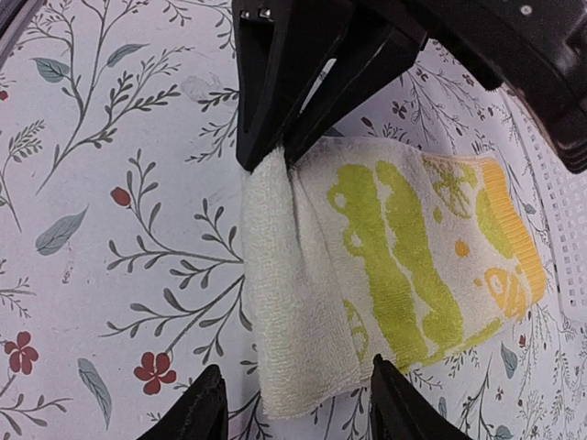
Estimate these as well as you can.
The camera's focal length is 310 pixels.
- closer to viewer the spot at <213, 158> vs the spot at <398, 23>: The spot at <398, 23>
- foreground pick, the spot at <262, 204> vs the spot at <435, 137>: The spot at <262, 204>
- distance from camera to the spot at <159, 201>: 0.131 metres
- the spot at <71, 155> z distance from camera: 0.121 metres
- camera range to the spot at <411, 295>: 0.145 metres
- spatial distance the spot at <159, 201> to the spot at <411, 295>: 0.128 metres
